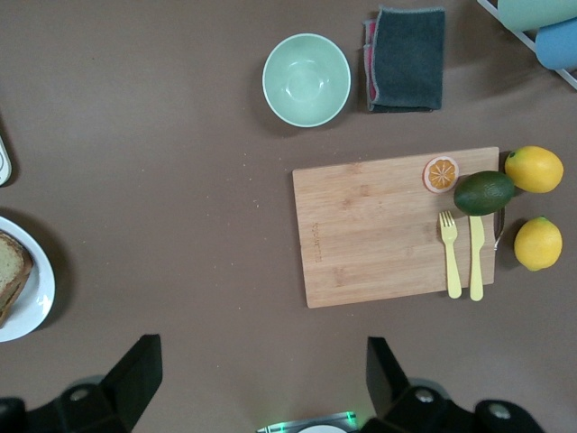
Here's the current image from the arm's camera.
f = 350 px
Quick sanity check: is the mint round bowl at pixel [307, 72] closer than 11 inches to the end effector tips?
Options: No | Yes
No

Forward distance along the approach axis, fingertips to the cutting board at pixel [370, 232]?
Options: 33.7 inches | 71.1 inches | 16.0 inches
16.0 inches

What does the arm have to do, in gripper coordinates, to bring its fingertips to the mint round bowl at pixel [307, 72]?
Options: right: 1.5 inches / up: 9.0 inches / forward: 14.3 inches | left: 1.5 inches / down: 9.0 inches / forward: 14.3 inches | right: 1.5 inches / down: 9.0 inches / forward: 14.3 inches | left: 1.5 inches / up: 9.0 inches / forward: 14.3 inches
right: 1.5 inches / up: 9.0 inches / forward: 14.3 inches

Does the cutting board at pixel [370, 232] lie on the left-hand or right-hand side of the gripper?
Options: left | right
right

